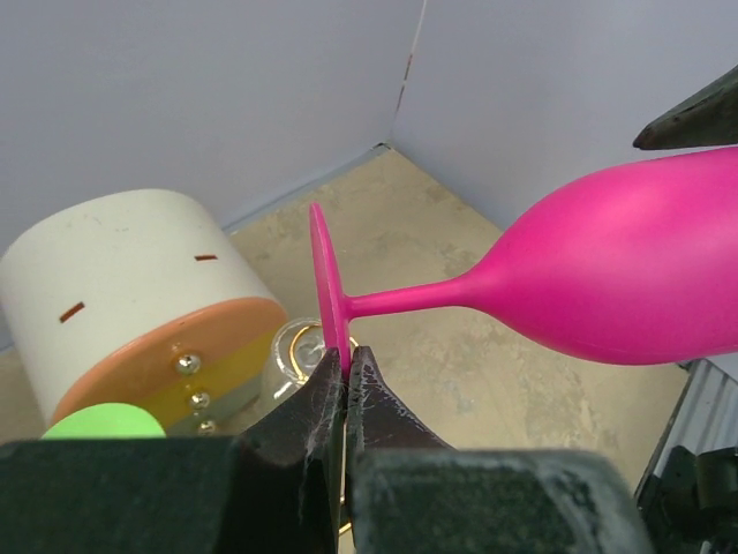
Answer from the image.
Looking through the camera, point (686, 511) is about 558 mm away.
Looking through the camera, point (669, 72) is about 609 mm away.
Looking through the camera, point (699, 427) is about 696 mm away.
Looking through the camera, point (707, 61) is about 576 mm away.
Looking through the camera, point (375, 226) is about 820 mm away.
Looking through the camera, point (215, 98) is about 588 mm away.
